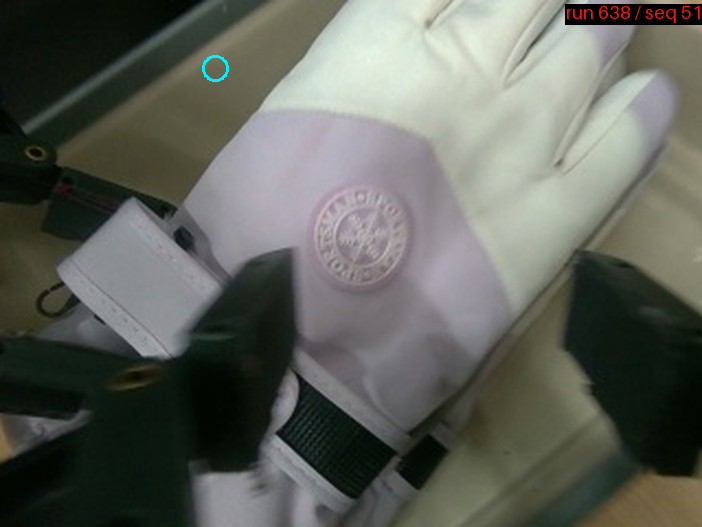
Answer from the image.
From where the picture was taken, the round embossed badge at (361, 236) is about 0.132 metres away.
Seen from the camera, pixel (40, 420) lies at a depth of 0.129 metres.
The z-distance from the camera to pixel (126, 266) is 0.123 metres.
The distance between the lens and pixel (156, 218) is 0.126 metres.
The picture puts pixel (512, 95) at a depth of 0.141 metres.
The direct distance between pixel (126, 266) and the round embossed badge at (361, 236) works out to 0.060 metres.
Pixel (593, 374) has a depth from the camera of 0.084 metres.
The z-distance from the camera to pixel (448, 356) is 0.126 metres.
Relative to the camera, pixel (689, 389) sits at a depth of 0.063 metres.
